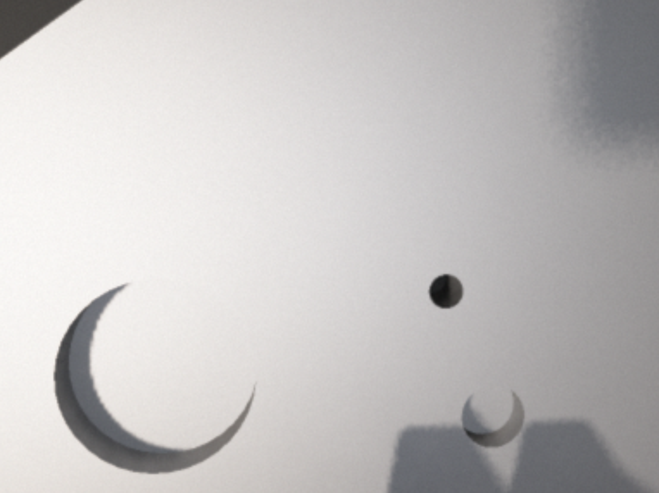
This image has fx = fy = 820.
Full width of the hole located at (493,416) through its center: 1.1 cm
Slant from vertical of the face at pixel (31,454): 90 deg
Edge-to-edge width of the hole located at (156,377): 3.3 cm
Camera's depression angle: 83 deg
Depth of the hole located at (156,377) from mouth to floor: 0.9 cm
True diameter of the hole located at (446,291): 0.6 cm
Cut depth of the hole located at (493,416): 0.7 cm
